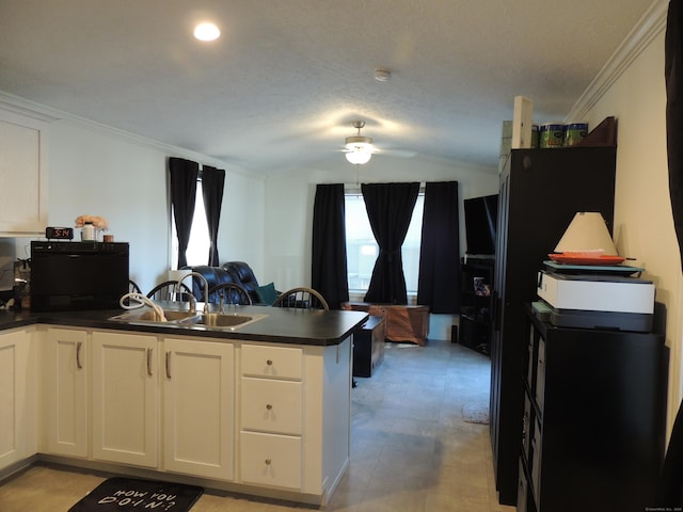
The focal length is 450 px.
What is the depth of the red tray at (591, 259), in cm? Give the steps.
Edges: (549, 258), (625, 259)
Real span ~ 31.9 cm
Span in pixels = sqrt((625 - 549)**2 + (259 - 258)**2) = 76 px
Distance from the camera = focal length * real span / span in pixels = 450 * 31.9 / 76 = 188.9 cm
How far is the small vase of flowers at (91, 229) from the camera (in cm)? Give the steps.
Edges: (75, 226), (108, 226)
Real span ~ 22.2 cm
Span in pixels = 108 - 75 = 33 px
Distance from the camera = focal length * real span / span in pixels = 450 * 22.2 / 33 = 302.7 cm
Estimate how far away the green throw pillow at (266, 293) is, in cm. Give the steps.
Edges: (270, 282), (270, 305)
Real span ~ 29.0 cm
Span in pixels = 305 - 282 = 23 px
Distance from the camera = focal length * real span / span in pixels = 450 * 29.0 / 23 = 567.4 cm
